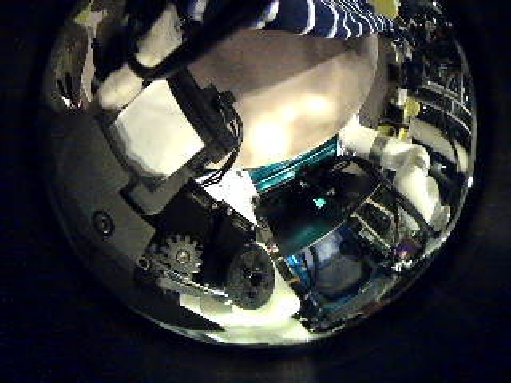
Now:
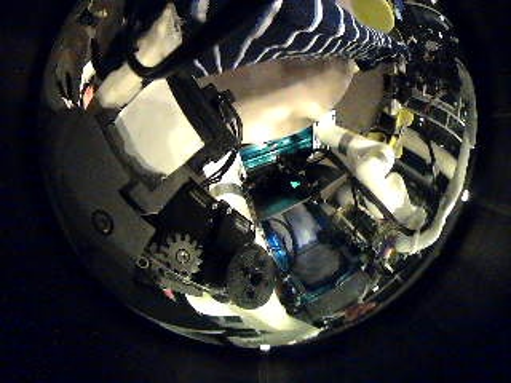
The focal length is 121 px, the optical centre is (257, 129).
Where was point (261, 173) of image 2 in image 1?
[278, 192]
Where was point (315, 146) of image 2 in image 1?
[339, 153]
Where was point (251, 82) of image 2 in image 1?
[263, 76]
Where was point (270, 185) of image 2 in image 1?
[291, 207]
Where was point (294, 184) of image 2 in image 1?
[319, 202]
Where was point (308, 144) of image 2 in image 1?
[332, 154]
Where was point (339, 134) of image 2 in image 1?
[370, 138]
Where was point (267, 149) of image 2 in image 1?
[284, 164]
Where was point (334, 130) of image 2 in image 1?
[362, 133]
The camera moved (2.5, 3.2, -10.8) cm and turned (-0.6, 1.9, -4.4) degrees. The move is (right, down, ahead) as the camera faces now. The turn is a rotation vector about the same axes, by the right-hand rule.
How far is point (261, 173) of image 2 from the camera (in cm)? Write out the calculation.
Match in image 1: (278, 192)
Lens distortion: too large to triangulate
Depth by eye ≈ 48.4 cm
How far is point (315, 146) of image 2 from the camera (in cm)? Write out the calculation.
Match in image 1: (339, 153)
Lens distortion: too large to triangulate
Depth by eye ≈ 52.2 cm
